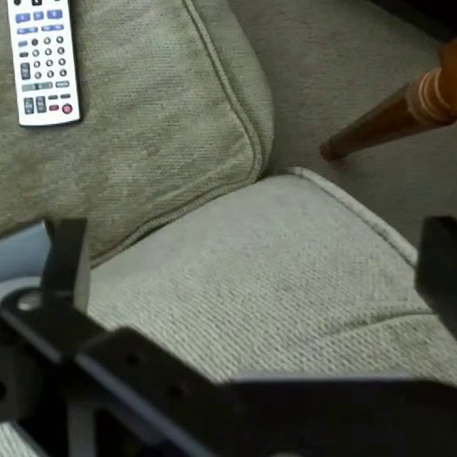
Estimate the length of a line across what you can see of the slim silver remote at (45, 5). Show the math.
Actual size ≈ 5.0 cm
Edges: (8, 10), (68, 3)
Apparent size = √((68 - 8)² + (10 - 3)²) = 60 px
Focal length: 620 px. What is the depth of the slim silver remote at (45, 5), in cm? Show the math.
Depth = focal length · actual size / apparent size = 620 · 5.0 / 60 = 51.7 cm
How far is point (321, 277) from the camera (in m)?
0.319
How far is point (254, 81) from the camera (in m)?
0.528
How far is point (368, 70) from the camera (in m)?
0.937
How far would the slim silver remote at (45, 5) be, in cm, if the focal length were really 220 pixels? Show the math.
Depth = focal length · actual size / apparent size = 220 · 5.0 / 60 = 18.3 cm
